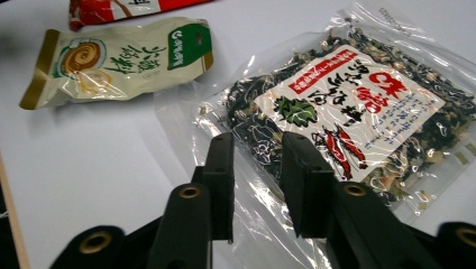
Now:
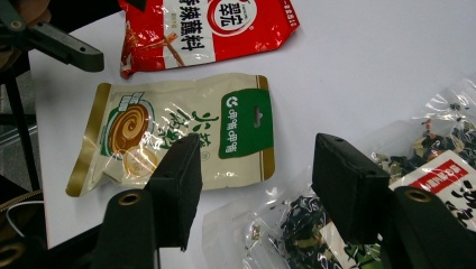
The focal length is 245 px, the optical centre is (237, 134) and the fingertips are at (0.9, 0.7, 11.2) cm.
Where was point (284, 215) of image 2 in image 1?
[225, 96]
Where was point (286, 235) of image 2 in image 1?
[228, 109]
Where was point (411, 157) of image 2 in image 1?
[319, 50]
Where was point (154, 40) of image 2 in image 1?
out of view
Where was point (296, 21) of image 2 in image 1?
out of view
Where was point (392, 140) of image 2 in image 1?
[305, 43]
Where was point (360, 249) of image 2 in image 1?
[286, 108]
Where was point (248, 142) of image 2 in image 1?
[192, 55]
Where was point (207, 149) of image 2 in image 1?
[158, 69]
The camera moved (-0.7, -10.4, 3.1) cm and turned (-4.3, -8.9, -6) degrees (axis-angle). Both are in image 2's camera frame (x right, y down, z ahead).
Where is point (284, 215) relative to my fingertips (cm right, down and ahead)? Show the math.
Match in image 1: (225, 96)
Lens distortion: small
Corrected for the turn = (225, 96) rotated by (4.3, 8.9, 6) degrees = (268, 78)
Parallax in y = 78 - 215 = -137 px
Pixels from centre = 78 - 134 = -56 px
Depth = (focal length * move down - pixels from centre * move ahead) / parallax = (245 * (-10.4) - (-56) * 3.1) / (-137) = (-2548 - (-173.6)) / (-137) = -2374.4 / (-137) = 17.3 cm
Right of the camera = (x - centre x) * depth / focal length = (284 - 237) * 17.3 / 245 = 3.3 cm
Down from the camera = (y - centre y) * depth / focal length = (215 - 134) * 17.3 / 245 = 5.7 cm
Offset = (right, down, depth) - fingertips = (3.3, 5.7, 17.3) - (0.9, 0.7, 11.2) = (2.4, 5.0, 6.1) cm
Would closing now pinch that exact spot? no
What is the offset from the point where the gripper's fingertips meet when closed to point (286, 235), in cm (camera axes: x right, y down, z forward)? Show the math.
Match in image 1: (228, 109)
Lens distortion: small
Corrected for the turn = (228, 109) rotated by (4.3, 8.9, 6) degrees = (270, 91)
Parallax in y = 91 - 235 = -144 px
Pixels from centre = 91 - 134 = -43 px
Depth = (focal length * move down - pixels from centre * move ahead) / parallax = (245 * (-10.4) - (-43) * 3.1) / (-144) = (-2548 - (-133.3)) / (-144) = -2414.7 / (-144) = 16.8 cm
Right of the camera = (x - centre x) * depth / focal length = (286 - 237) * 16.8 / 245 = 3.4 cm
Down from the camera = (y - centre y) * depth / focal length = (235 - 134) * 16.8 / 245 = 6.9 cm
Offset = (right, down, depth) - fingertips = (3.4, 6.9, 16.8) - (0.9, 0.7, 11.2) = (2.5, 6.2, 5.6) cm
Would closing now pinch that exact spot? no
